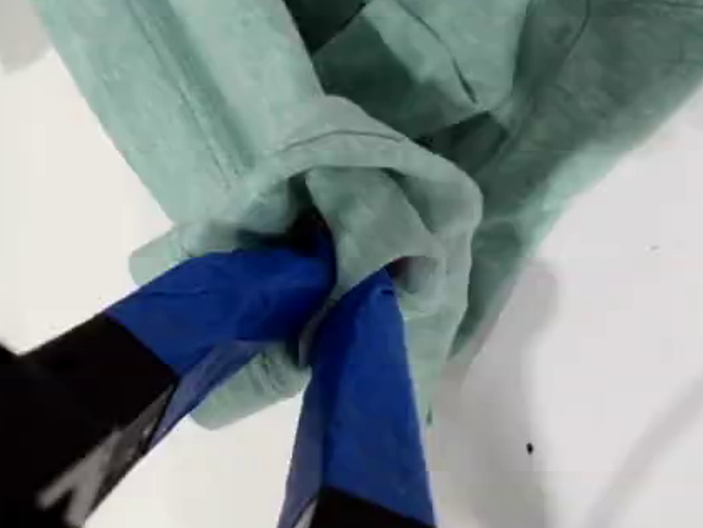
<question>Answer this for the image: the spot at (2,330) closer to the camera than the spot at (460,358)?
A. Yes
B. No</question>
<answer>B</answer>
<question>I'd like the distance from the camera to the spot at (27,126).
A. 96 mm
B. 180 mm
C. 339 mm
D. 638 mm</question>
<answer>C</answer>
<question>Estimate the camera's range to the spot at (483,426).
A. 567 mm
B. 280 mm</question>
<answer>B</answer>
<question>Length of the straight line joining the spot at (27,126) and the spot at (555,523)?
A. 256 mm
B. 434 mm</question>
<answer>A</answer>
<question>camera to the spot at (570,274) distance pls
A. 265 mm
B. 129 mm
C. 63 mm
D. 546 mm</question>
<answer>A</answer>
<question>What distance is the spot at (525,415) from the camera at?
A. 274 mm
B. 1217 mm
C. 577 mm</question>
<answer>A</answer>
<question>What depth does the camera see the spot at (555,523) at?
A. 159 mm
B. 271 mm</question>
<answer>B</answer>
